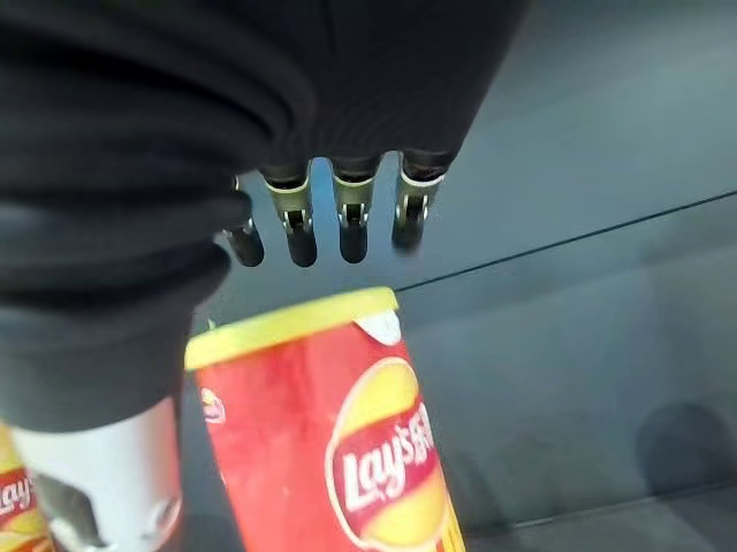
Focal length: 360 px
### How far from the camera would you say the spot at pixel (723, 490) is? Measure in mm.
265 mm

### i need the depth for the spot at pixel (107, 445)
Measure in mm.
67 mm

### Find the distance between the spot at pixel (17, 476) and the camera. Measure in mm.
165 mm

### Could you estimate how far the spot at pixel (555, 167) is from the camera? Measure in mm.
288 mm

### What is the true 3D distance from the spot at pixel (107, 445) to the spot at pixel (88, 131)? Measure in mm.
54 mm

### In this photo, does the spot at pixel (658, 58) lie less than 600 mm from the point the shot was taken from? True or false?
true

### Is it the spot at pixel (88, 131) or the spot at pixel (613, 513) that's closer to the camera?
the spot at pixel (88, 131)

